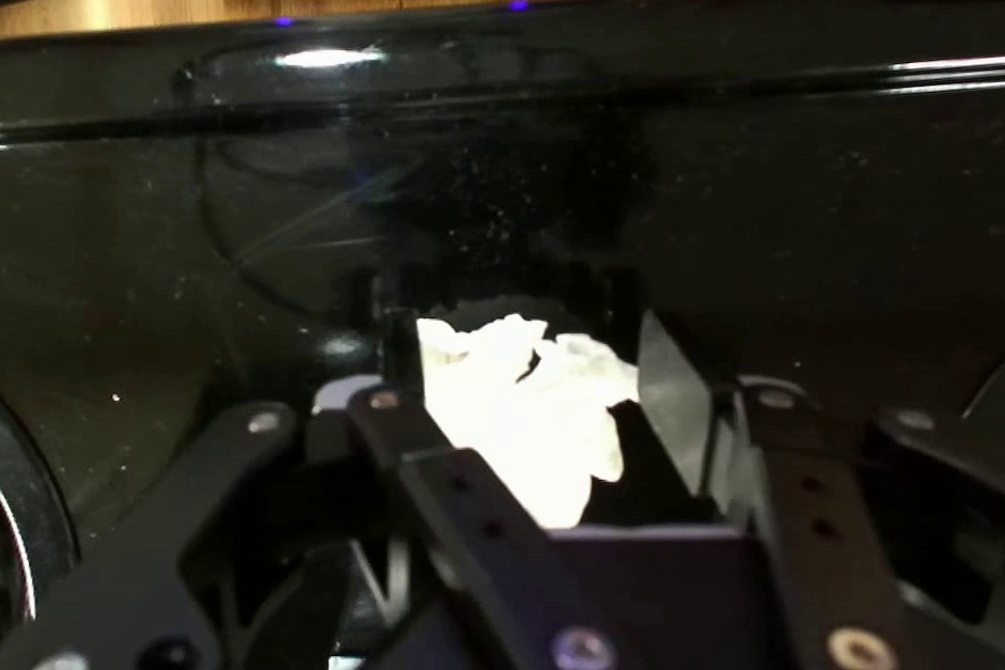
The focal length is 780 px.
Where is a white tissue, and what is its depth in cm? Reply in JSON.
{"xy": [512, 411], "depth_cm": 20.9}
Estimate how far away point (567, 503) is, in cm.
21.1
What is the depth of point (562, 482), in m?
0.21
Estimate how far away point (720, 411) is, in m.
0.15
